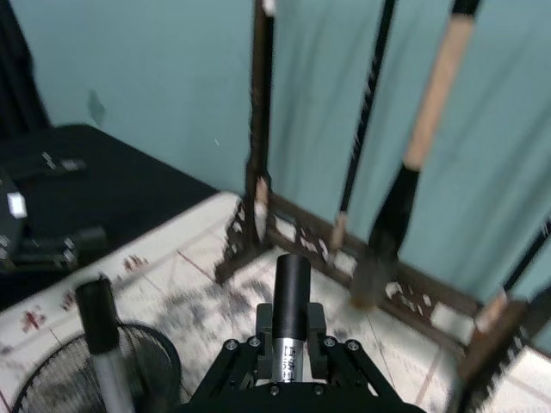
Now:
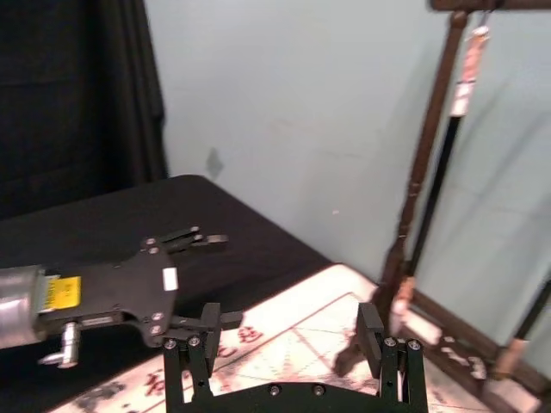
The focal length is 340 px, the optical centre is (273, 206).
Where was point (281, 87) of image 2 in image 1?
[147, 14]
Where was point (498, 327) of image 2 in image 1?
[353, 224]
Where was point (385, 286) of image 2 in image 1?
[249, 197]
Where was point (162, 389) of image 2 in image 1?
[37, 322]
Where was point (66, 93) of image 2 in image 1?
out of view
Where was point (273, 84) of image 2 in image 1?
[138, 12]
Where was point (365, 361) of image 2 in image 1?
[241, 268]
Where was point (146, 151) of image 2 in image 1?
[15, 101]
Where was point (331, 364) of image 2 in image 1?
[213, 276]
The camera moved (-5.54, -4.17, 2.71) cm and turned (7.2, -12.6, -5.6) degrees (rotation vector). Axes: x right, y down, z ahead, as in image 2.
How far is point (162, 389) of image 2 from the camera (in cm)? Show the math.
Same point in image 1: (37, 322)
Lens distortion: small
Corrected for the turn = (37, 322) rotated by (-7.2, 12.6, 5.6) degrees = (116, 336)
Shift in y = 336 - 389 = -53 px
Pixels from centre = 336 - 206 = 130 px
Depth = (focal length × move down - pixels from centre × move ahead) / shift = (340 × (-4.17) - 130 × 2.71) / (-53) = (-1417.8 - 352.3) / (-53) = -1770.1 / (-53) = 33.4 cm
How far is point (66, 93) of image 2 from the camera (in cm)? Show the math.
Same point in image 1: out of view, so can't triangulate
Estimated depth ≈ 77.6 cm
